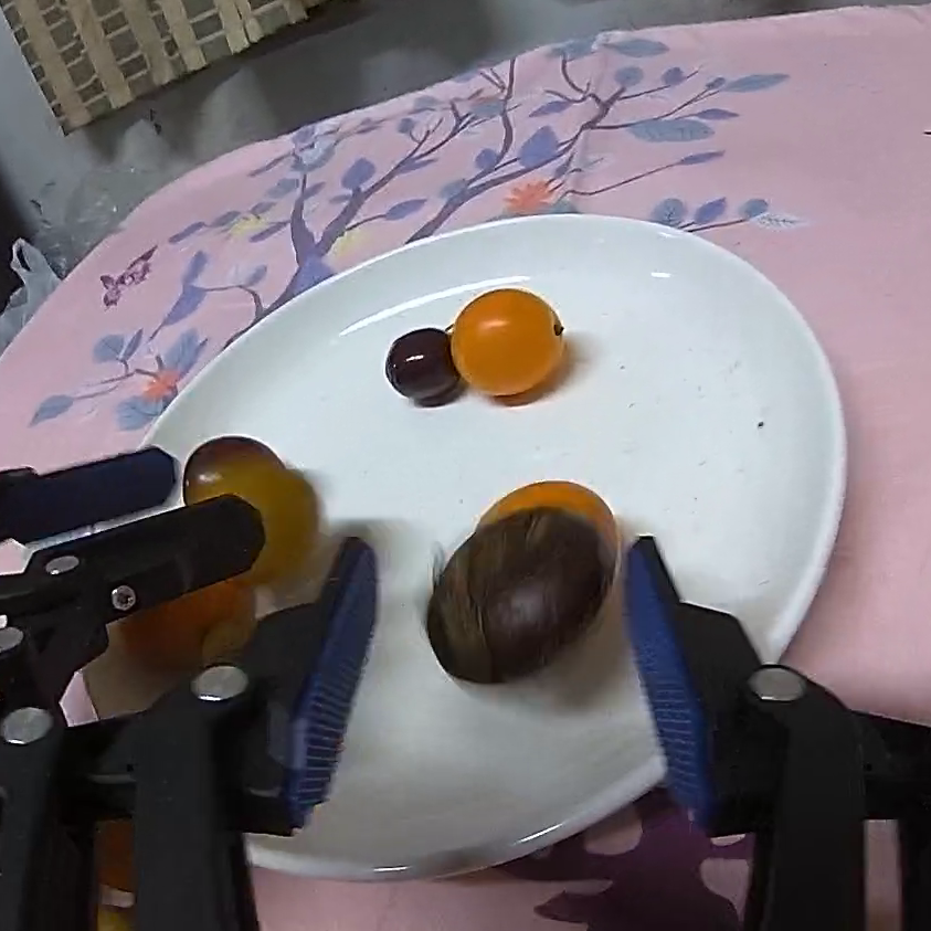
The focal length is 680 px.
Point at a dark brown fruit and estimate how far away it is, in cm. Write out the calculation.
Location: (421, 366)
Endpoints: (410, 331), (433, 406)
Size in the image = √((433 - 410)² + (406 - 331)²) = 78 px
Physical size ≈ 2.9 cm
Depth = focal length × physical size / size in the image = 680 × 2.9 / 78 = 25.3 cm
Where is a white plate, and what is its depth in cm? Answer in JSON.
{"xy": [697, 411], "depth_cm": 21.2}
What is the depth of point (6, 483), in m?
0.149
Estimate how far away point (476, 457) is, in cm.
23.3
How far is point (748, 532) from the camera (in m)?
0.171
